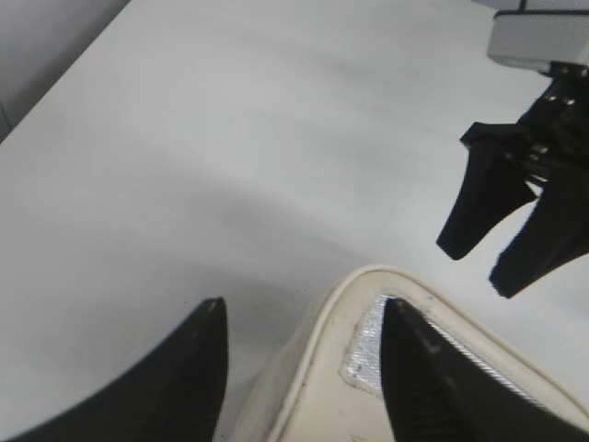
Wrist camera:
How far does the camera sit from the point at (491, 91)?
22.7 in.
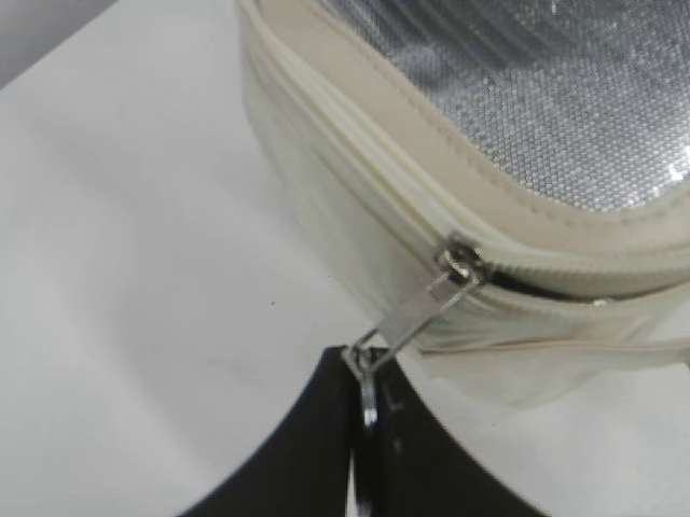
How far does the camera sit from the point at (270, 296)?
10.3 in.
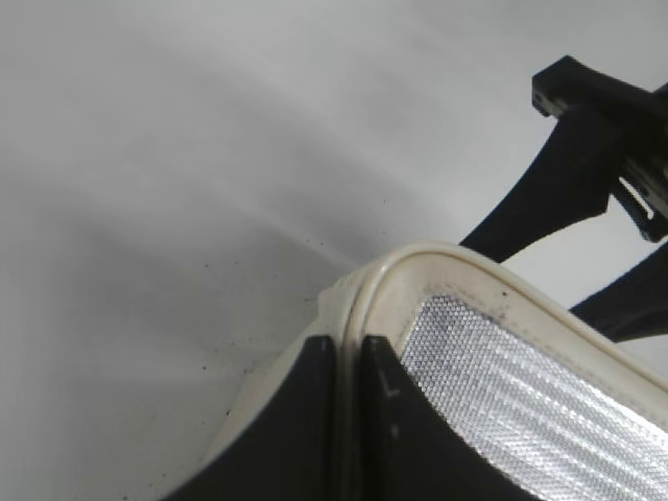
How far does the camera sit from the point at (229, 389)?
9.3 in.
